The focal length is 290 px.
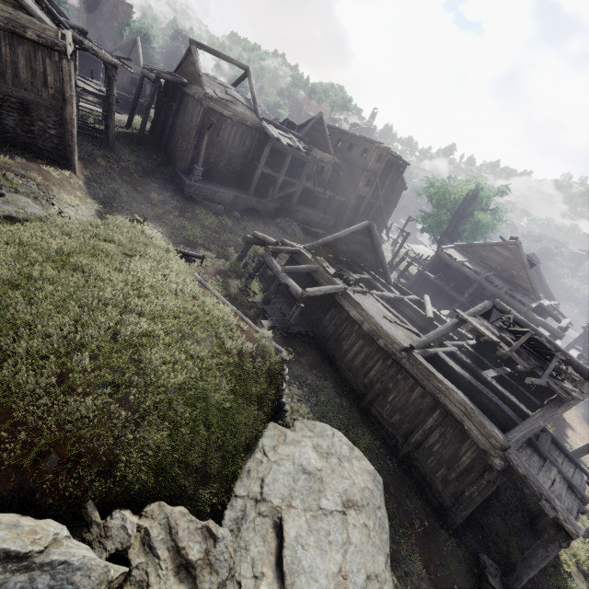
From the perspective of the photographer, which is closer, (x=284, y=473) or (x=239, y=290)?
(x=284, y=473)

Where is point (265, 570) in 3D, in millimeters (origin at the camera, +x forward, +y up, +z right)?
(6645, -6219, -654)

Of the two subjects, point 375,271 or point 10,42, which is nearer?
point 10,42

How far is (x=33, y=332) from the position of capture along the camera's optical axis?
20.1 feet

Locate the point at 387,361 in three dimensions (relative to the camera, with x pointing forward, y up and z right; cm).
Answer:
(1326, -300, 421)

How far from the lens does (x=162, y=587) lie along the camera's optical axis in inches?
190

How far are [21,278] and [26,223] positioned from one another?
3384 mm

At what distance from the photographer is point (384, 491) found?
1062cm

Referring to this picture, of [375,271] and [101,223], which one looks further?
[375,271]

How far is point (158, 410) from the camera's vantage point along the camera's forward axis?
6.32 m

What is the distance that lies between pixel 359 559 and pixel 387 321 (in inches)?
375

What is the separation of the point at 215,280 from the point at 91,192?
8.49 m

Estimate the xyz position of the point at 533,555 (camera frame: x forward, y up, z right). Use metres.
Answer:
(8.88, -7.86, 7.20)

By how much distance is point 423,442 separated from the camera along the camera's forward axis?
11656 mm

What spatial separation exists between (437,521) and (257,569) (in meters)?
7.50

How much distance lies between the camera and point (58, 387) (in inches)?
226

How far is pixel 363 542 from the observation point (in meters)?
7.91

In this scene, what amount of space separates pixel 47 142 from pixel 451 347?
23.1m

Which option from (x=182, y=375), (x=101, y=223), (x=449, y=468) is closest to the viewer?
(x=182, y=375)

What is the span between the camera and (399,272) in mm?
32938

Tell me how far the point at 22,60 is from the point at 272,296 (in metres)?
15.4

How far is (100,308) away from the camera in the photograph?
718 cm

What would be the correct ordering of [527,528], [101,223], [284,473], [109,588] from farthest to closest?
1. [527,528]
2. [101,223]
3. [284,473]
4. [109,588]
